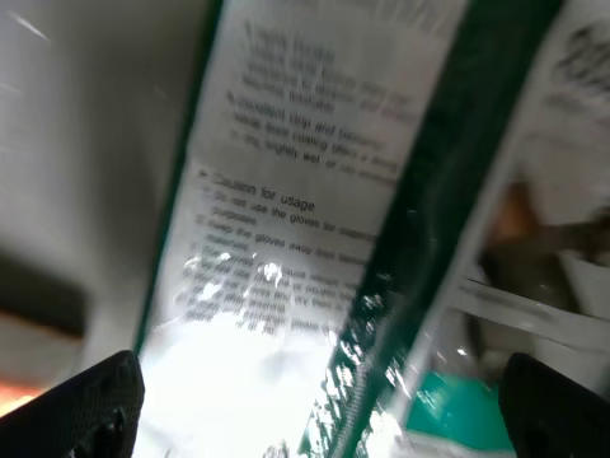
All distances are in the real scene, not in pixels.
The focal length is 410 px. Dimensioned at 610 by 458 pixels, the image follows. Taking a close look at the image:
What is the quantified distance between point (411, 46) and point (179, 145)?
0.198ft

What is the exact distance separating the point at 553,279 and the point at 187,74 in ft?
0.37

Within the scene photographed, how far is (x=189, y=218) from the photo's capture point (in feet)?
0.35

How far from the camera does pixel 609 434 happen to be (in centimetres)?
5.8

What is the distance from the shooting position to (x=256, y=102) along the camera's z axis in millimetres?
99

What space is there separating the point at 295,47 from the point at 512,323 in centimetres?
9.7

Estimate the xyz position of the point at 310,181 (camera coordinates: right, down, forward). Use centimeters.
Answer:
(0.1, -1.2, 10.5)

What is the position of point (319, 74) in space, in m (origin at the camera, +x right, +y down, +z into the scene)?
(0.003, -0.037, 0.098)

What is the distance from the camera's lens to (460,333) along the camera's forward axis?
119 millimetres

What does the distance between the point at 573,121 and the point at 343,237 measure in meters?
0.07

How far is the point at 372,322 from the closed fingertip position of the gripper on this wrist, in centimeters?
2.8

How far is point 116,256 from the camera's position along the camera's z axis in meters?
0.11

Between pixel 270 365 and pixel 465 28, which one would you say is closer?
pixel 465 28

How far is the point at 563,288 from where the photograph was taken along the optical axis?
11.6cm

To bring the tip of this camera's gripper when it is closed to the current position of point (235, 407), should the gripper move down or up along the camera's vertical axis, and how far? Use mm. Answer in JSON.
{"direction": "down", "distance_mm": 19}

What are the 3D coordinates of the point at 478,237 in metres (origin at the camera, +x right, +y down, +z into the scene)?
(0.047, 0.002, 0.111)

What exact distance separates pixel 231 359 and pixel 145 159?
5.9 cm

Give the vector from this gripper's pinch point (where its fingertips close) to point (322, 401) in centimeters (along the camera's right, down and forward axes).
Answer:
(0.3, 1.7, 2.7)

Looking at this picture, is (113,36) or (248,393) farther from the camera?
(248,393)

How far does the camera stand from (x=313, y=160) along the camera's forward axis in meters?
0.10

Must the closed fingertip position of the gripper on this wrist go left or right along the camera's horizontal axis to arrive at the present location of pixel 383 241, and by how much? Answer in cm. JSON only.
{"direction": "right", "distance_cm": 1.9}

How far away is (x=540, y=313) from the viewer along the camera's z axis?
0.388 feet

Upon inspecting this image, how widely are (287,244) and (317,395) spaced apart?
4.7cm

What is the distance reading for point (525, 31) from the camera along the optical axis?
0.10 meters
